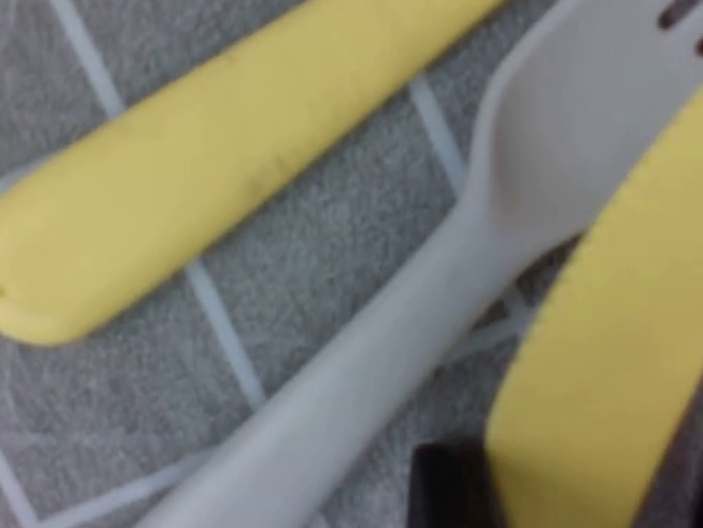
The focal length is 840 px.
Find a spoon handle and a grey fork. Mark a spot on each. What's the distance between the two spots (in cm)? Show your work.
Spoon handle: at (234, 169), depth ≈ 10.9 cm
Grey fork: at (371, 392), depth ≈ 11.4 cm
Offset in the image plane ≈ 3.5 cm
Depth offset = 11.4 - 10.9 = 0.5 cm
Total distance = √(offset in the image plane² + depth offset²) = √(3.5² + 0.5²) = 3.5 cm
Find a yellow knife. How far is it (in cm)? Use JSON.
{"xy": [592, 392], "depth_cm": 8.9}
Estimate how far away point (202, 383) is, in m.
0.120
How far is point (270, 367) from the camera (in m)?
0.119
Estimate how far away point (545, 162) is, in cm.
11.3
